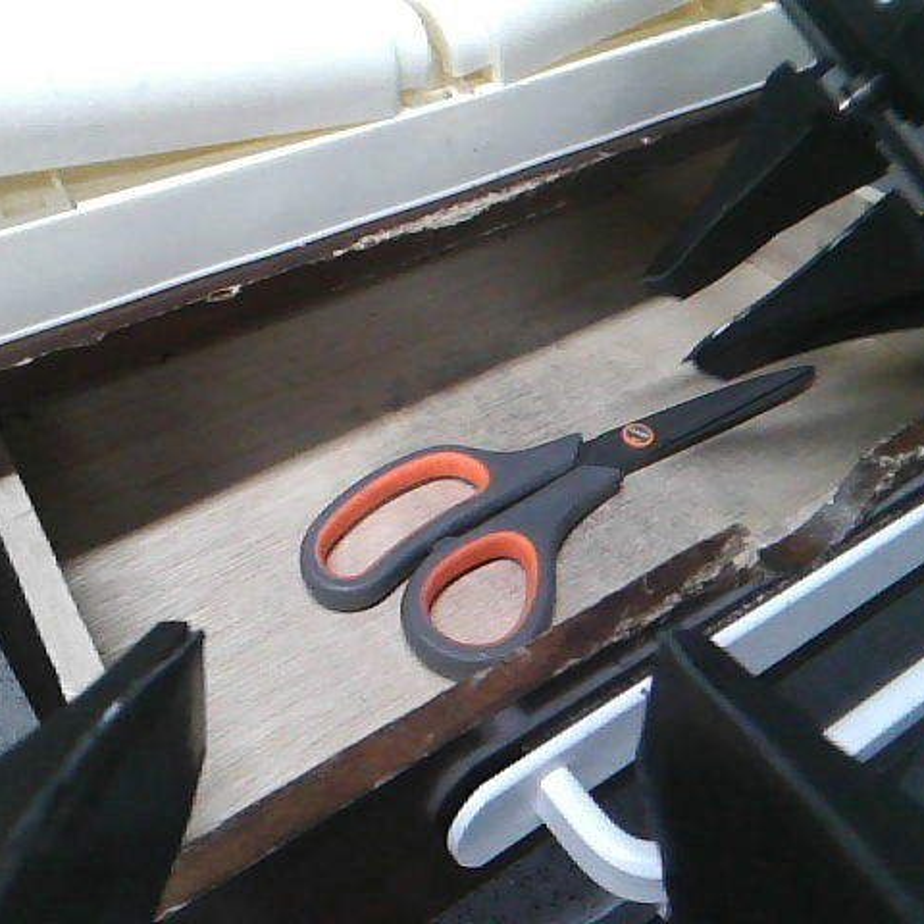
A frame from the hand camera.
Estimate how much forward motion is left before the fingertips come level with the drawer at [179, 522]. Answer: approximately 7.2 inches
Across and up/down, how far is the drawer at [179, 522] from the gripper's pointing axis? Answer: left 3.1 inches; down 2.7 inches
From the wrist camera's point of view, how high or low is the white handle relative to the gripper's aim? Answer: down 2.6 inches
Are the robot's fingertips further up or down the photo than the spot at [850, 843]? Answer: up
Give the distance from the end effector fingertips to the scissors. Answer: approximately 7.0 inches
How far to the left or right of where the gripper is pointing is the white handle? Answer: right 1.2 inches
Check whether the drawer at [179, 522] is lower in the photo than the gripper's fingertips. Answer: no
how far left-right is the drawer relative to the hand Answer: left 3.1 inches
